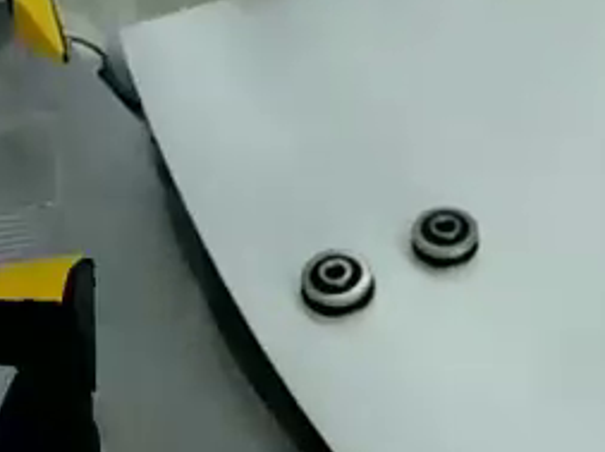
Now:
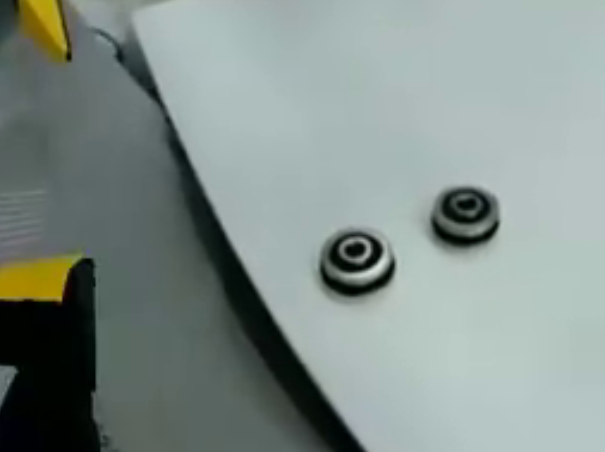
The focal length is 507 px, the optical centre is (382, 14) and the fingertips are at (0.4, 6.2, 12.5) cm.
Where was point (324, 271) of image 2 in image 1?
[304, 292]
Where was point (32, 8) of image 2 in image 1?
[27, 12]
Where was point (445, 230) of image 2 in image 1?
[425, 252]
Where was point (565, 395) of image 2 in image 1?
[548, 411]
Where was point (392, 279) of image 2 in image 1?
[373, 300]
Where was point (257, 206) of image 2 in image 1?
[242, 223]
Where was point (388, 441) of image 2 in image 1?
out of view
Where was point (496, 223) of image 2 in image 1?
[475, 245]
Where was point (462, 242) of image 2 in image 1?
[442, 264]
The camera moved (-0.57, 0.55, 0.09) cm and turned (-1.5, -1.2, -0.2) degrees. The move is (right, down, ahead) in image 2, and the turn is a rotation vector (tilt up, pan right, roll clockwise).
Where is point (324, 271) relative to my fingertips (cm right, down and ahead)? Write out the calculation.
In image 1: (304, 292)
Lens distortion: too large to triangulate
Depth ≈ 26.2 cm
Right of the camera ≈ -3.3 cm
Down from the camera ≈ 14.7 cm
From the fingertips = (right, down, depth) - fingertips = (-3.3, 14.7, 26.2) - (0.4, 6.2, 12.5) = (-3.7, 8.5, 13.7) cm
Would the fingertips close on that exact spot? no
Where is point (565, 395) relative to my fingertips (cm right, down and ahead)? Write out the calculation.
In image 1: (548, 411)
Lens distortion: too large to triangulate
Depth ≈ 18.6 cm
Right of the camera ≈ 9.0 cm
Down from the camera ≈ 18.8 cm
From the fingertips = (right, down, depth) - fingertips = (9.0, 18.8, 18.6) - (0.4, 6.2, 12.5) = (8.6, 12.6, 6.1) cm
Would the fingertips close on that exact spot? no
